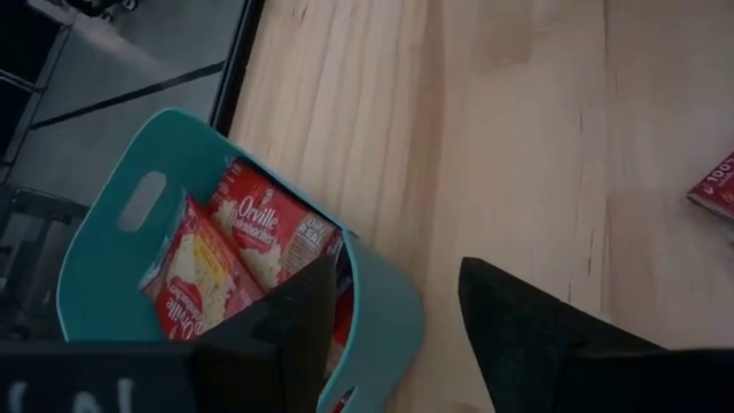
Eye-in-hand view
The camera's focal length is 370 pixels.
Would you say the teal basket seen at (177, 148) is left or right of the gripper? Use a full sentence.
To bring the tool in line with the teal basket seen at (177, 148), nudge it left.
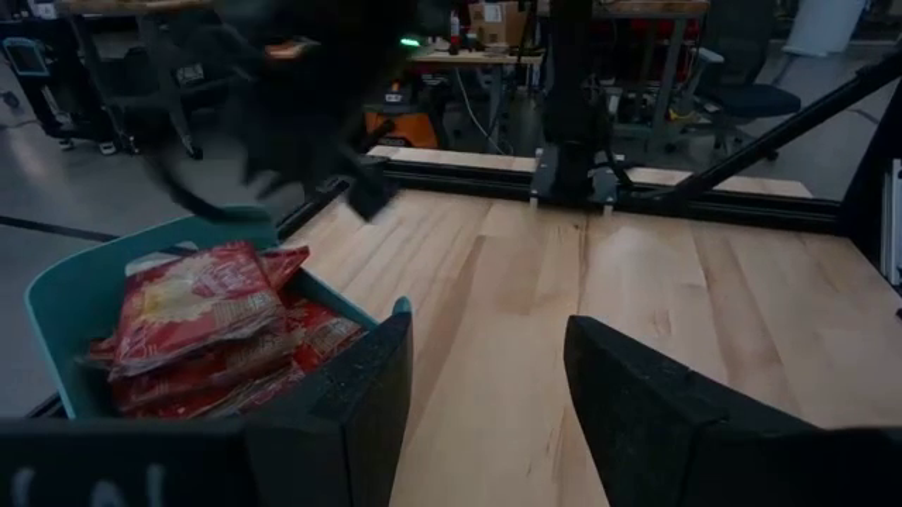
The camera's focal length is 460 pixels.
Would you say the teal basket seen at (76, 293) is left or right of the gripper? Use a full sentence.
To bring the tool in line with the teal basket seen at (76, 293), nudge it left.
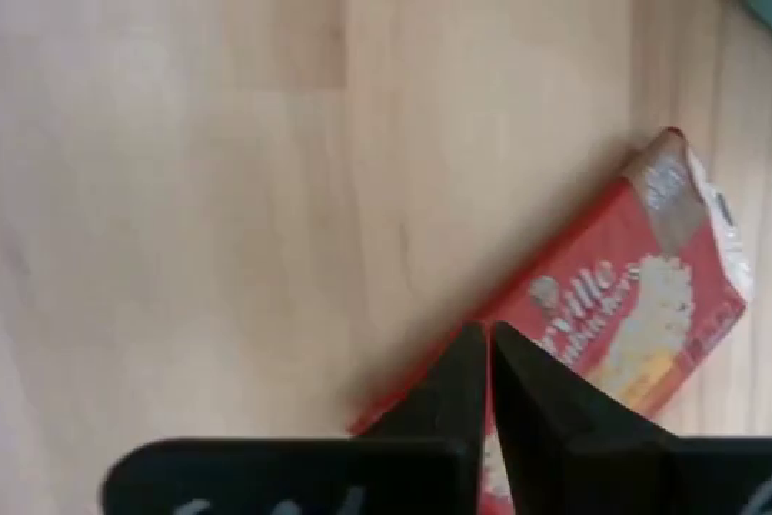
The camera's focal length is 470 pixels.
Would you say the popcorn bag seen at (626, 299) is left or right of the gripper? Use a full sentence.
To bring the tool in line with the popcorn bag seen at (626, 299), nudge it right.
